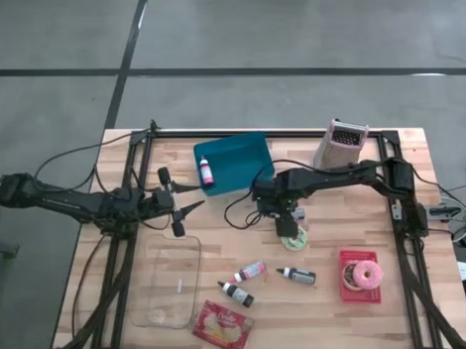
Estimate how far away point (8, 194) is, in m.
0.79
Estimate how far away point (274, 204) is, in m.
0.92
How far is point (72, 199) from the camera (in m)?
0.79
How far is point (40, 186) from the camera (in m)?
0.77
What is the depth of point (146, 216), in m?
0.81
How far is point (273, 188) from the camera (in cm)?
84.2
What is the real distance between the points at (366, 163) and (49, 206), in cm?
81.7
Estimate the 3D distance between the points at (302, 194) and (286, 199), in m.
0.04
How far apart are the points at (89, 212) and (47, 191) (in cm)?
11.3
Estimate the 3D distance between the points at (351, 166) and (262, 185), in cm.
23.8
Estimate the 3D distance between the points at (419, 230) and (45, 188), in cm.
100.2
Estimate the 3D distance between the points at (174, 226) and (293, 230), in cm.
33.9
